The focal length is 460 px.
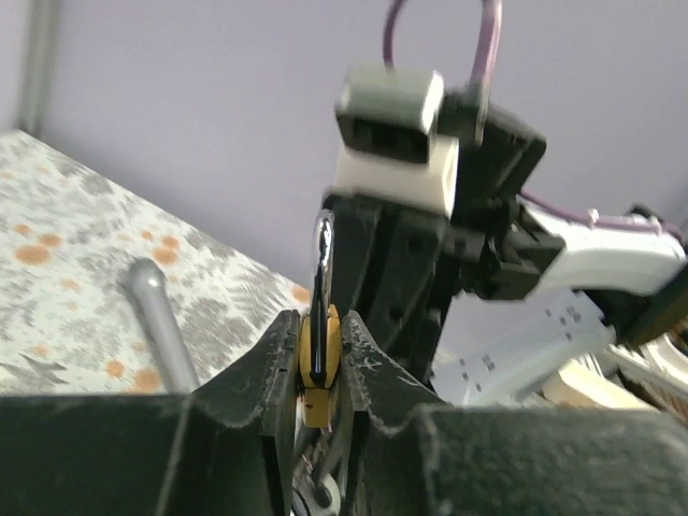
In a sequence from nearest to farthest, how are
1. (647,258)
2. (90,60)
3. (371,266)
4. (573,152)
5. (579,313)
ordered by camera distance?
1. (371,266)
2. (647,258)
3. (579,313)
4. (573,152)
5. (90,60)

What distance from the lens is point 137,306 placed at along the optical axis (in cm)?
61.5

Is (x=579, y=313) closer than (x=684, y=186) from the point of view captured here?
Yes

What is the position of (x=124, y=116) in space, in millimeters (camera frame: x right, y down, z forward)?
(-382, -245, 785)

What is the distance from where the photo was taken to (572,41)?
24.60 inches

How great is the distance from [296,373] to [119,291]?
0.594 metres

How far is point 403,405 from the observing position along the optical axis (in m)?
0.076

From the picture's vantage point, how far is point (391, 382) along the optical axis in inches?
3.46

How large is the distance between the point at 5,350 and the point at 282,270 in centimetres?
46.3

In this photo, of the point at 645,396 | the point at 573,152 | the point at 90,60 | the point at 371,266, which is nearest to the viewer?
the point at 371,266

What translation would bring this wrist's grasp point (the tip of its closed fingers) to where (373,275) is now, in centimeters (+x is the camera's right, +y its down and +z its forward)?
(2.2, -1.2, 6.7)

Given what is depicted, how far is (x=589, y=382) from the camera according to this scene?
93.5cm

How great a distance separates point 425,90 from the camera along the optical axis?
186 mm

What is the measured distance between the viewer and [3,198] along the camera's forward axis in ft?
2.130

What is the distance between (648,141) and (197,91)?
0.681m

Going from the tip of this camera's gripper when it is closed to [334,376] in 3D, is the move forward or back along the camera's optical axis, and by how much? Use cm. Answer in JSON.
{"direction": "back", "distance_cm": 3.1}

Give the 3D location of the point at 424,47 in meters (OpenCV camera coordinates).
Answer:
(0.113, -0.298, 0.660)

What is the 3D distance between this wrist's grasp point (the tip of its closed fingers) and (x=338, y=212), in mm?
77

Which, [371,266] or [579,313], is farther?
[579,313]

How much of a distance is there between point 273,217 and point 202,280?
175 millimetres

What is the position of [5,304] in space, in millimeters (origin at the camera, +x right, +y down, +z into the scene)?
(-397, 55, 521)

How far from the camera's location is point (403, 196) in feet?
0.744

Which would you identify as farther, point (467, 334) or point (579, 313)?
point (467, 334)

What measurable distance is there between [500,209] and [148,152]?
0.688m

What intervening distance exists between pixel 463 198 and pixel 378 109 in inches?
4.54

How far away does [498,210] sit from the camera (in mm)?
309

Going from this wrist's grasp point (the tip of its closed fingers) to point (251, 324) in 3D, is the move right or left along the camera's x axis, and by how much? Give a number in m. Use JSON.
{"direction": "left", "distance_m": 0.133}
